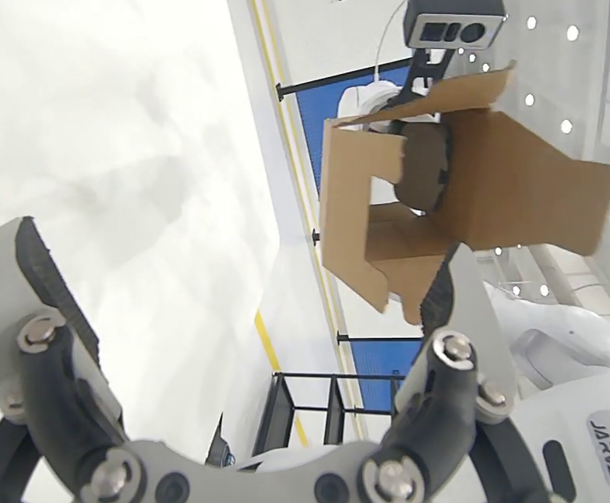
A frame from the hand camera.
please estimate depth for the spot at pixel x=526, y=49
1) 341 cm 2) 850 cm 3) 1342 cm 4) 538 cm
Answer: 4)
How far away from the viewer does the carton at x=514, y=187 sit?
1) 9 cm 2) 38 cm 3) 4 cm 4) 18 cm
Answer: 4)
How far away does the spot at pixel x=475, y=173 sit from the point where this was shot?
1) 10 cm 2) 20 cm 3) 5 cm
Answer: 2)
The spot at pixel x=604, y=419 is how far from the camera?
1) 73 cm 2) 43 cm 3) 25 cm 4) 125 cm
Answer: 2)
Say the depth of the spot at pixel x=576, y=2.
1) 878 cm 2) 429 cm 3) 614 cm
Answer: 2)
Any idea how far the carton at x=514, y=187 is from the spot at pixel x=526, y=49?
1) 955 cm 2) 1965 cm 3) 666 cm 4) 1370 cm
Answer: 3)
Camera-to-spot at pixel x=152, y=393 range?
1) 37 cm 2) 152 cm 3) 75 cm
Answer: 1)
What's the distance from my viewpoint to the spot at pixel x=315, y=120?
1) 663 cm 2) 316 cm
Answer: 2)
